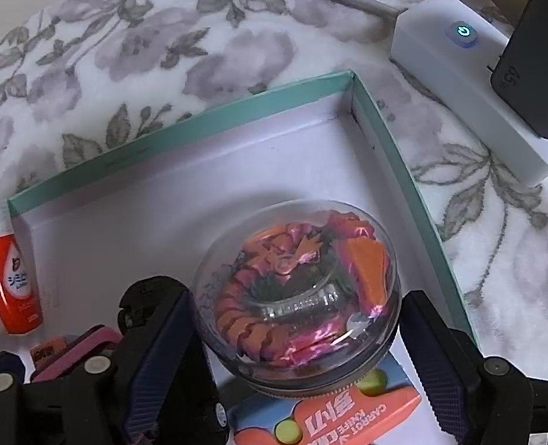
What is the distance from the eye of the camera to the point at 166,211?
16.9 cm

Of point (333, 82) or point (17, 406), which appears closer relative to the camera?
point (17, 406)

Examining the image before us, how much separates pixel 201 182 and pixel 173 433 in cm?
11.4

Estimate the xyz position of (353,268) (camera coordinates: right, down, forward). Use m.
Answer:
(0.022, 0.013, 0.098)

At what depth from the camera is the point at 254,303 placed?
100 mm

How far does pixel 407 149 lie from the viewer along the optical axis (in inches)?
6.46

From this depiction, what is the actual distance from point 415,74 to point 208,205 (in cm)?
12.9

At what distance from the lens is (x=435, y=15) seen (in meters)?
0.152

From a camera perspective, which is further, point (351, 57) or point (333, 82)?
point (351, 57)

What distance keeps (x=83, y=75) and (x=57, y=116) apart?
3.4cm

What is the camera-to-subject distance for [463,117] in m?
0.161

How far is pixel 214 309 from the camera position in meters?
0.105

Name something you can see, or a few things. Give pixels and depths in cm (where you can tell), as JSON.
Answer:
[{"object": "orange carrot-knife toy", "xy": [327, 429], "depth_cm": 11.4}, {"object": "clear round case", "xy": [298, 295]}]

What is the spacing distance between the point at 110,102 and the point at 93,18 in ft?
0.344

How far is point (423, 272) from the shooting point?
14.2 cm

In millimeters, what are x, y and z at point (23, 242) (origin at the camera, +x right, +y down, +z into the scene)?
(-147, 14, 172)

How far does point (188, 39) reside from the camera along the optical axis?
0.667 feet

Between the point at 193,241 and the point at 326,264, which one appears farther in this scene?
the point at 193,241
